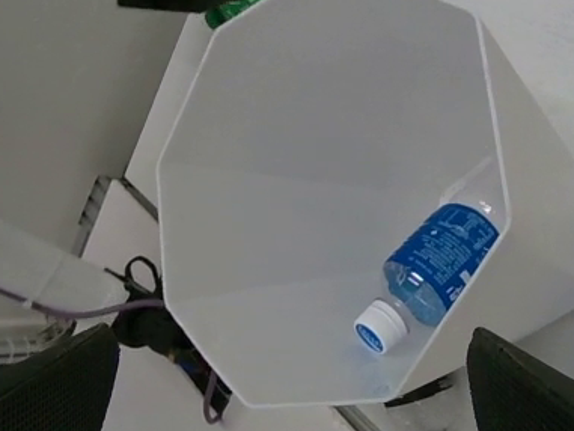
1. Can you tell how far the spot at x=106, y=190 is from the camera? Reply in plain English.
Seen from the camera, the spot at x=106, y=190 lies at a depth of 0.936 m.
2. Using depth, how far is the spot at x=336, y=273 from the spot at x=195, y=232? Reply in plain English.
The Euclidean distance from the spot at x=336, y=273 to the spot at x=195, y=232 measures 0.125 m.
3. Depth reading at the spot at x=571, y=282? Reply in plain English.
The z-distance from the camera to the spot at x=571, y=282 is 0.365 m.
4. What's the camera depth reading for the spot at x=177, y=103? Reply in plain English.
From the lens, the spot at x=177, y=103 is about 0.849 m away.
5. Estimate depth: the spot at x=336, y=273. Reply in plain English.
The spot at x=336, y=273 appears at a camera distance of 0.441 m.
